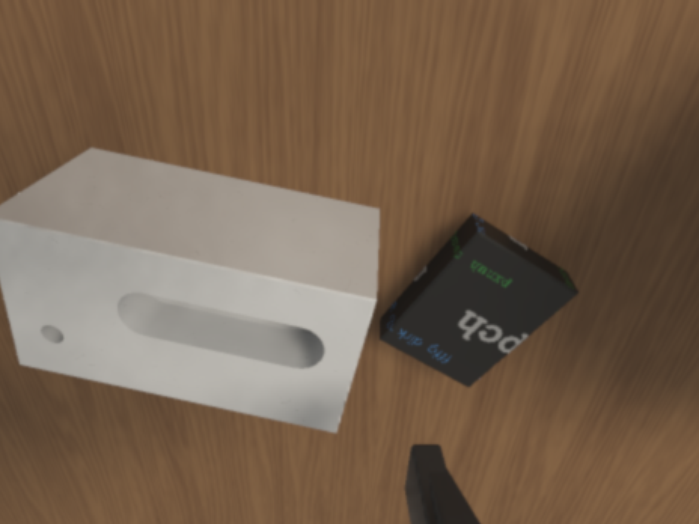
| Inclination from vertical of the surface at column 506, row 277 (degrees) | 90 deg |
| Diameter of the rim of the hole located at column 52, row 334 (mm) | 7 mm |
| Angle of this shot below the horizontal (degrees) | 58 deg |
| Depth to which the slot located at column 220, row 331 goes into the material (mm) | 15 mm |
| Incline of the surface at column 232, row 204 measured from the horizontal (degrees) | 90 deg |
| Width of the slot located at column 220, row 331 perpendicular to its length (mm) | 15 mm |
